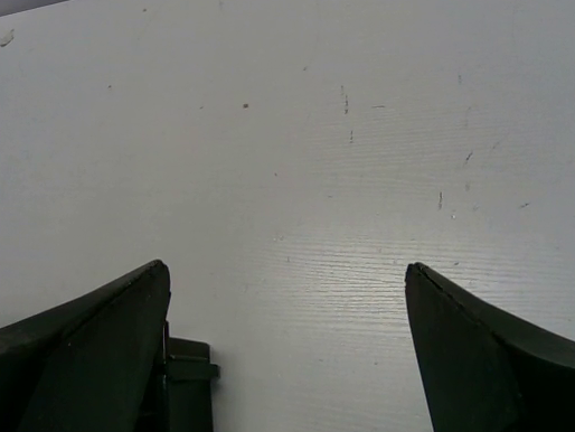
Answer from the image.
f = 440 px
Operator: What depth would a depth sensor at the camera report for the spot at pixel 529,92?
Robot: Close to 36.1 cm.
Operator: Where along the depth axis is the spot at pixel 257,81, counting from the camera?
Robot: The depth is 47.6 cm.
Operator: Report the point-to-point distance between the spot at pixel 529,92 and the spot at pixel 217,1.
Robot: It's about 37.7 cm.
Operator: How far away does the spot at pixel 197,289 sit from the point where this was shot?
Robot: Depth: 41.6 cm.
